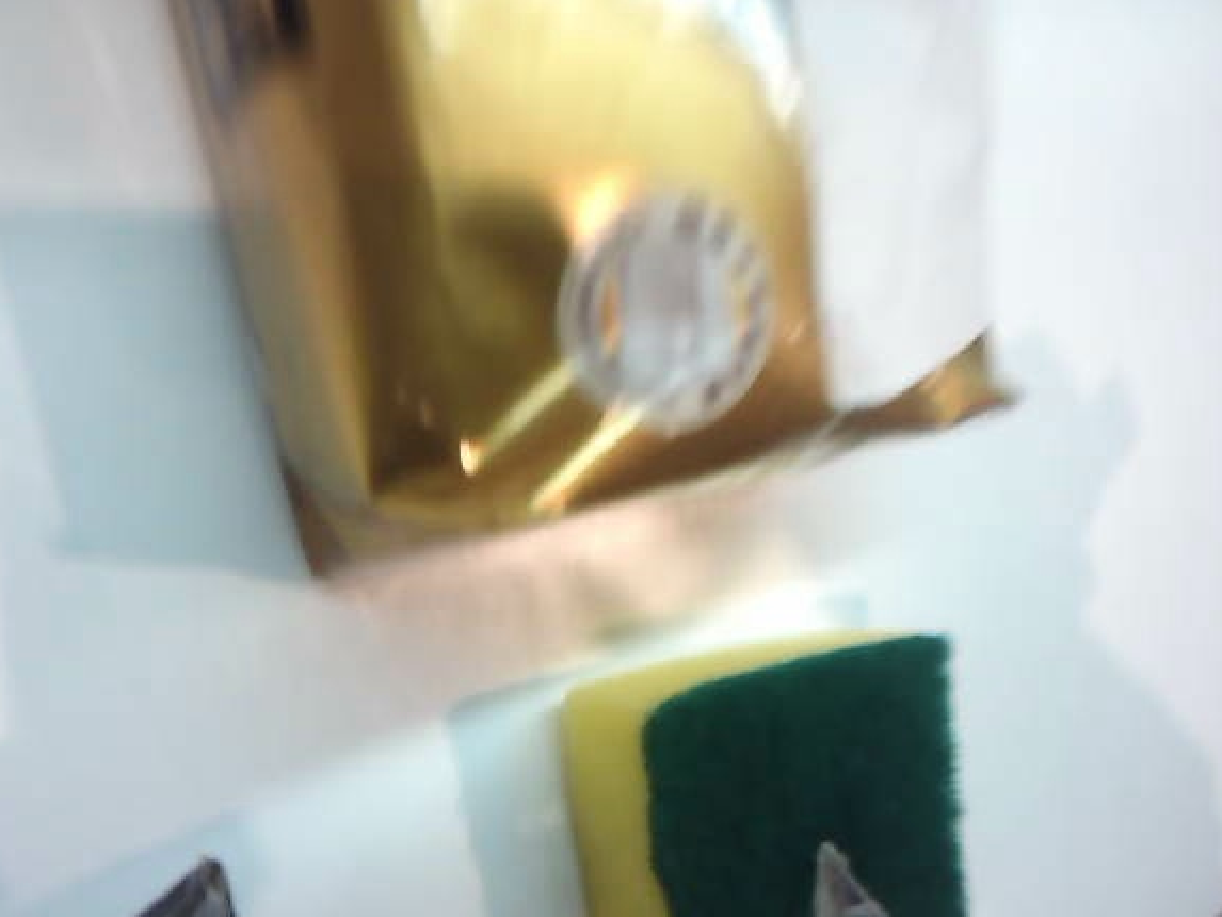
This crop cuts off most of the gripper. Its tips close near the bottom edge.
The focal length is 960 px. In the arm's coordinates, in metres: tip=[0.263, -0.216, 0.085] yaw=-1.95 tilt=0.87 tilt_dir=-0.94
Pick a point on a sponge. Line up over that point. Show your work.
Sponge: pixel (715, 764)
Where the gripper would land: (333, 828)
Error right in the image ≈ 0.051 m
Error up in the image ≈ 0.011 m
Image right, in the arm's axes = (cos(yaw), sin(yaw)) = (cos(-1.95), sin(-1.95)) = (-0.370, -0.929)
Image up, in the arm's axes = (-sin(yaw), cos(yaw)) = (0.929, -0.370)
Move = error right * image right + error up * image up = 0.051 * (-0.370, -0.929) + 0.011 * (0.929, -0.370) = (-0.009, -0.051) m
Target = tip + move = (0.263, -0.216) + (-0.009, -0.051) = (0.254, -0.267) m
Length of the move = sqrt((-0.009)^2 + (-0.051)^2) = 0.052 m
Lined up before moving (within 0.02 m)? 0.052 >= 0.02, so no
